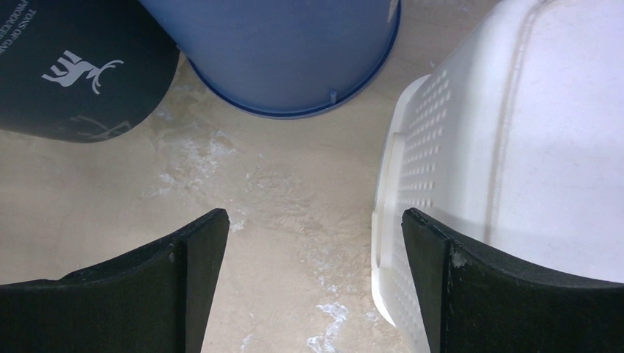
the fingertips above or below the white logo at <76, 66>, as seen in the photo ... below
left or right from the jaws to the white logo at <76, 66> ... left
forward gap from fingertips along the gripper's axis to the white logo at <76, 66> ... 14.2 cm
